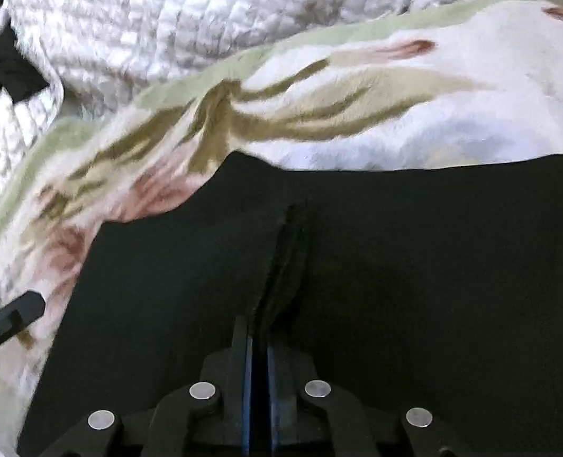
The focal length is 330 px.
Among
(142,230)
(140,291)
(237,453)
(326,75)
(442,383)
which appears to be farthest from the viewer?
(326,75)

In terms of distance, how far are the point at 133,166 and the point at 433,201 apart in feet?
1.047

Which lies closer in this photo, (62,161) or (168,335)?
(168,335)

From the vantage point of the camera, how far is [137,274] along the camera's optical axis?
185 millimetres

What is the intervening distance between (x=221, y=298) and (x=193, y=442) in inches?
3.40

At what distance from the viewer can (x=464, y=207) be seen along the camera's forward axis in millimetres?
116

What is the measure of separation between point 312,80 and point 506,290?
21.5cm

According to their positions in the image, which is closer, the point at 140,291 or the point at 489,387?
the point at 489,387

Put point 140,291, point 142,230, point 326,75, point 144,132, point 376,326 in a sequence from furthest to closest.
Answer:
1. point 144,132
2. point 326,75
3. point 142,230
4. point 140,291
5. point 376,326

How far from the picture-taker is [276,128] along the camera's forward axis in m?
0.251

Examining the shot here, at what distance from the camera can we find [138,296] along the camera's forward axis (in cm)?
17.3

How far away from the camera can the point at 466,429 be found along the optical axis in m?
0.074

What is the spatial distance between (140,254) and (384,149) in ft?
0.537

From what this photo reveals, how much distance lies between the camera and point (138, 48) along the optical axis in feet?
1.344

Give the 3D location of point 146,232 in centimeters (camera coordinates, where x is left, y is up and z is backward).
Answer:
(9.1, -0.2, -20.9)

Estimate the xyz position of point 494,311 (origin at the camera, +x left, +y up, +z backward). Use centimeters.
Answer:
(-7.3, -2.7, -9.1)

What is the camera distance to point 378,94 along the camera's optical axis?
19.8 centimetres

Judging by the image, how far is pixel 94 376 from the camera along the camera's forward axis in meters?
0.148

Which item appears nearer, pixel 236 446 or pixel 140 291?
pixel 236 446

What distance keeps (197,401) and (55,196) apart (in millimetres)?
380

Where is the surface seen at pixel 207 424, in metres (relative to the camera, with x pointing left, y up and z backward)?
(0.017, -0.048, -0.068)

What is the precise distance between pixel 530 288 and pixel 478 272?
0.022m

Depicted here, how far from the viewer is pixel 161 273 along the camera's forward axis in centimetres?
17.7
